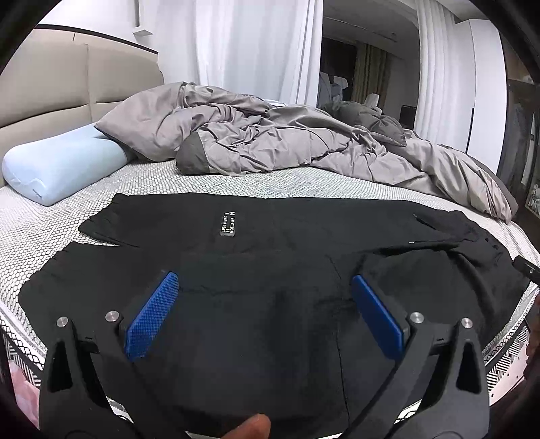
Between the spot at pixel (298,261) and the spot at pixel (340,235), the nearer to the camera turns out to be the spot at pixel (298,261).
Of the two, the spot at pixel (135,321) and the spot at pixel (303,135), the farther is the spot at pixel (303,135).
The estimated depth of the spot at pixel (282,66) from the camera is 145.0 centimeters.
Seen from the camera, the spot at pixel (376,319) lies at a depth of 7.7 centimeters.
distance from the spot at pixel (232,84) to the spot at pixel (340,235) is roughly 175.9 centimeters
